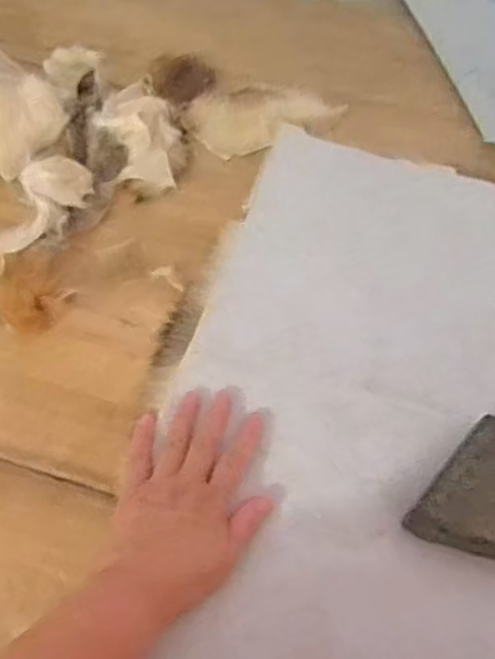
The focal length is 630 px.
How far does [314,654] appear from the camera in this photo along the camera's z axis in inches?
16.51

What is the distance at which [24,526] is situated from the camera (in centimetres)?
45.6

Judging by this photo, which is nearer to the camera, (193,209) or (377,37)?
(193,209)

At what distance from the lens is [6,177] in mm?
610

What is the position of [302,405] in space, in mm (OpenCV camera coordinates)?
(45, 64, 520)

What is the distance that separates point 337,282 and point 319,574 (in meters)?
0.261

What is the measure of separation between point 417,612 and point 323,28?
2.051 feet

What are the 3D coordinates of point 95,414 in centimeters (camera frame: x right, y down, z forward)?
(-12.4, 7.0, 50.3)

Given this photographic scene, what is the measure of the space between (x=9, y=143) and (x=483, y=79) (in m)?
0.520

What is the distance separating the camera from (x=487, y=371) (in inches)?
21.91

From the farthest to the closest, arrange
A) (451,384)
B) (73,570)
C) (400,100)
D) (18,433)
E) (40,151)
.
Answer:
(400,100) > (40,151) > (451,384) > (18,433) > (73,570)

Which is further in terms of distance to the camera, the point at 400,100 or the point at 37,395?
the point at 400,100

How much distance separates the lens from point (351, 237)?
2.012 ft

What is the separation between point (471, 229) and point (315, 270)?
6.25 inches

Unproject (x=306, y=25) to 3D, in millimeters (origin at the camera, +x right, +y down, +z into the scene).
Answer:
(64, -338, 761)

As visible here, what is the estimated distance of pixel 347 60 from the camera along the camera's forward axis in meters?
0.729

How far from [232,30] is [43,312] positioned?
42.7 cm

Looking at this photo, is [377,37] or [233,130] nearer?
[233,130]

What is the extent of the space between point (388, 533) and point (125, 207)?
38.1 cm

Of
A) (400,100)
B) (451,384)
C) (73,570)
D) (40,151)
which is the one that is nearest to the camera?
(73,570)

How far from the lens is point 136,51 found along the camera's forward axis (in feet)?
2.414

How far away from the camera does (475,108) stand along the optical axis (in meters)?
0.724

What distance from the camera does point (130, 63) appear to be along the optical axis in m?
0.726
